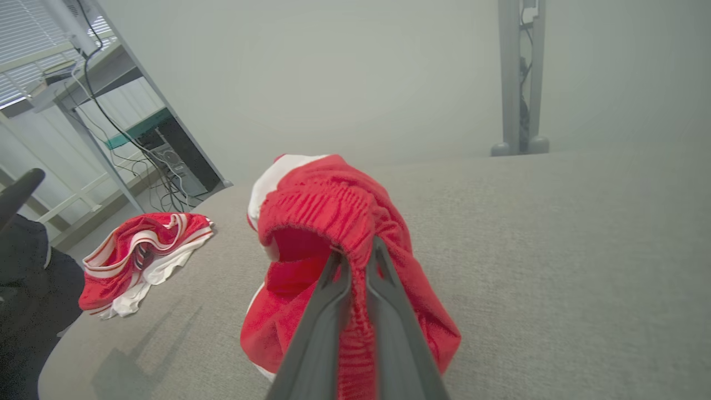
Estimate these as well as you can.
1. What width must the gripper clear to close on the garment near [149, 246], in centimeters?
10.3 centimeters
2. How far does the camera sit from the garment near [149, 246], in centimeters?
41.8 centimeters
